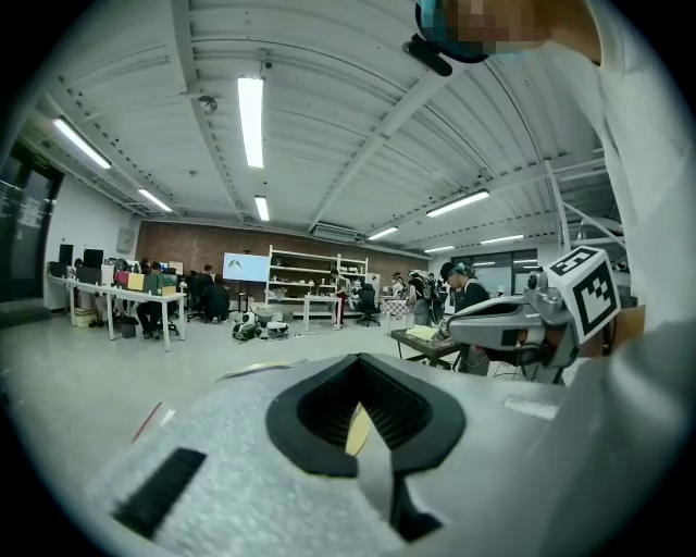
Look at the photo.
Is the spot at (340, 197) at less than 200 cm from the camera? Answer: no
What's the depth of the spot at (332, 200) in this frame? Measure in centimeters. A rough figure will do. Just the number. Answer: 307
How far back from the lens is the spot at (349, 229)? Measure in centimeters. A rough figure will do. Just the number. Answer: 512
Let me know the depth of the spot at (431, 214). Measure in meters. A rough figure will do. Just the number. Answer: 2.83
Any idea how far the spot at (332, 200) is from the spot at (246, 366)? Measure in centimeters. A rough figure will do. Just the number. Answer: 310
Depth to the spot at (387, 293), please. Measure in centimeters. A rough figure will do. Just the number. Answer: 573
